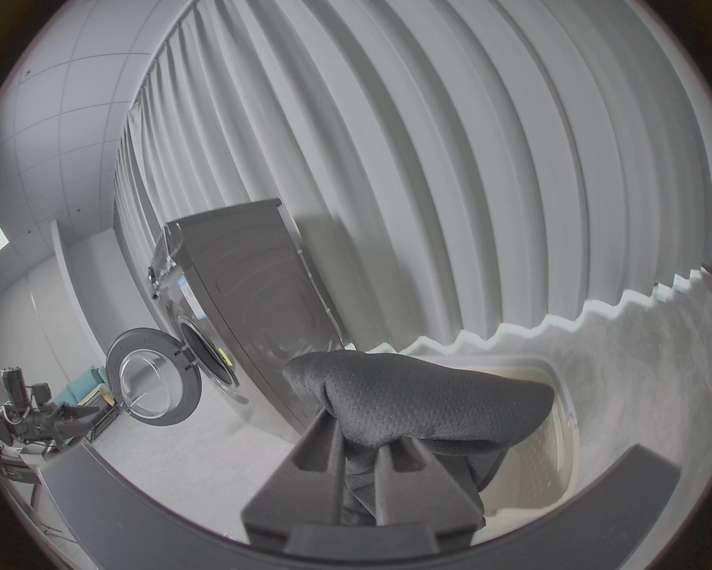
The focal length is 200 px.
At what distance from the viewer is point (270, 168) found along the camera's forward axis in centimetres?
78.1

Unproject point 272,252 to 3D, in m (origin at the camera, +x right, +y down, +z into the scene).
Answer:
(-0.266, -0.106, 0.611)

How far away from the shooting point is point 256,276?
1.790ft

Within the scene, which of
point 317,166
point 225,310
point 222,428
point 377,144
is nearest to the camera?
point 225,310

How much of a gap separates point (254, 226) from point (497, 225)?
82.2 centimetres

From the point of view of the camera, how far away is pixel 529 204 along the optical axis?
19.97 inches

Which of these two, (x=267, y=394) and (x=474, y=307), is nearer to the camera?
(x=267, y=394)

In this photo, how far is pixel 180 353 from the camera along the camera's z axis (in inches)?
25.48

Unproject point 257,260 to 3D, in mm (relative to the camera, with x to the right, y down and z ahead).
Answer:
(-292, -74, 557)

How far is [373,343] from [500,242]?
751 mm

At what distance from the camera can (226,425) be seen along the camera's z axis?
84.9 cm

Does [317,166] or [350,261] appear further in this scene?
[350,261]

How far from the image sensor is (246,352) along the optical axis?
18.30 inches

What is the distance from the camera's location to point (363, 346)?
1.018 metres

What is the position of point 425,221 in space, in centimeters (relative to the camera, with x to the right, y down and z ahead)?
(24.8, -22.7, 67.8)

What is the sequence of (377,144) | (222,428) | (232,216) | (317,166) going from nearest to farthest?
(232,216) → (377,144) → (317,166) → (222,428)

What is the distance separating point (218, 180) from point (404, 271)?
3.640ft

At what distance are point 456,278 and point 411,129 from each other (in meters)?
0.580

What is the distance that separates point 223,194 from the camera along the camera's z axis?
0.938m

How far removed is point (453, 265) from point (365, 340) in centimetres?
56.4

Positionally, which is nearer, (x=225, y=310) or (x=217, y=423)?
(x=225, y=310)

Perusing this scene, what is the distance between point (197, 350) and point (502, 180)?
1.308 meters

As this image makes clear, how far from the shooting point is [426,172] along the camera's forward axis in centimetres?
63.6
